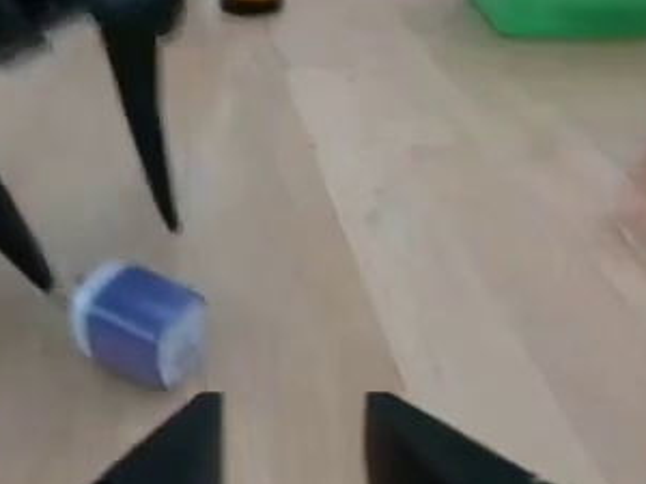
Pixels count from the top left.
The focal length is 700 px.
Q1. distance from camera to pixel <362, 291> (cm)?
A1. That's 27.0 centimeters.

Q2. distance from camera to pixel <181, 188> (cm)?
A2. That's 31.9 centimeters.

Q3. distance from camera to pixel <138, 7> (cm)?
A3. That's 21.3 centimeters.

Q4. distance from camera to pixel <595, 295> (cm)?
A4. That's 27.7 centimeters.

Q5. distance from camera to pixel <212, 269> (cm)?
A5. That's 27.3 centimeters.

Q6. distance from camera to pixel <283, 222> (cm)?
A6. That's 30.1 centimeters.

